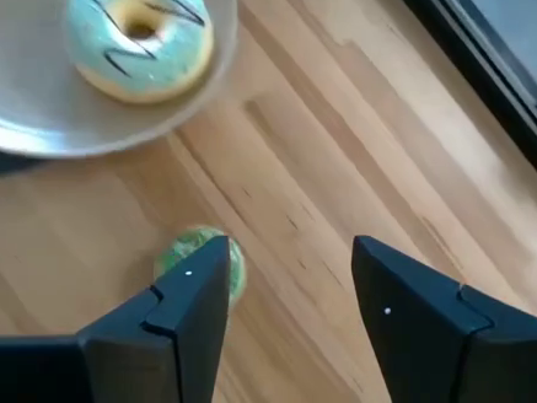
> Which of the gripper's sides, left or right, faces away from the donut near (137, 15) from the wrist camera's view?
Right
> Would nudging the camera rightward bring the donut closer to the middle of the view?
No
